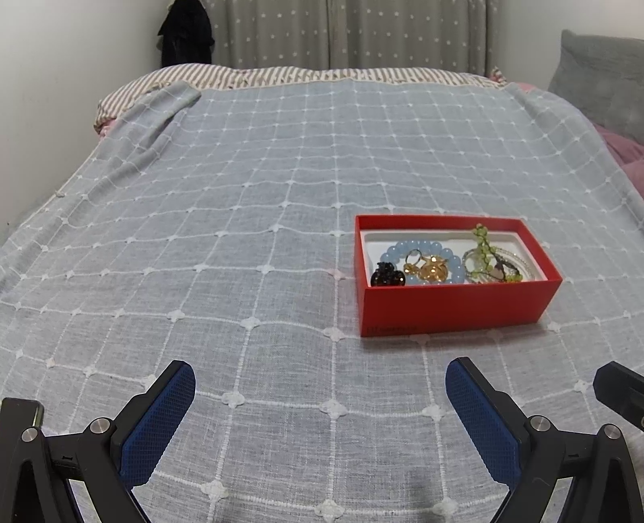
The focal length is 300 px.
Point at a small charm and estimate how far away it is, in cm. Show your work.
Location: (385, 276)
Opposite edges: (372, 274), (404, 274)
Span in the image = 404 - 372 = 32 px
Real span: about 2.4 cm
Distance = focal length * real span / span in the image = 300 * 2.4 / 32 = 22.5 cm
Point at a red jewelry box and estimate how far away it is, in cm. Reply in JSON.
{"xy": [412, 309], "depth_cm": 21.5}
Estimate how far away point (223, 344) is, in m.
0.229
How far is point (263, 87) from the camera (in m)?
0.806
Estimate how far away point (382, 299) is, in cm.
20.9
